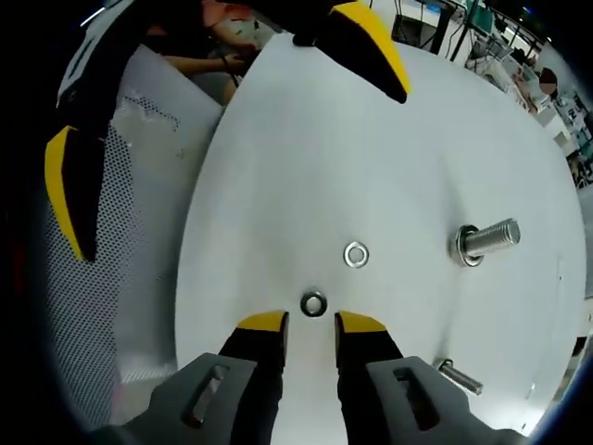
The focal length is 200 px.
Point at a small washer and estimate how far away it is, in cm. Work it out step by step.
Pixel: (355, 246)
Edge pixels: (356, 241), (356, 268)
Span in pixels = 268 - 241 = 27 px
Real span ≈ 2.0 cm
Distance from the camera = focal length · real span / span in pixels = 200 · 2.0 / 27 = 14.8 cm
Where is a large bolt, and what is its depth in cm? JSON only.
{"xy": [470, 243], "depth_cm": 11.2}
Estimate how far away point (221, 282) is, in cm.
14.1
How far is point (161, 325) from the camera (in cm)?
14.0
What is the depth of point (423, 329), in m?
0.12
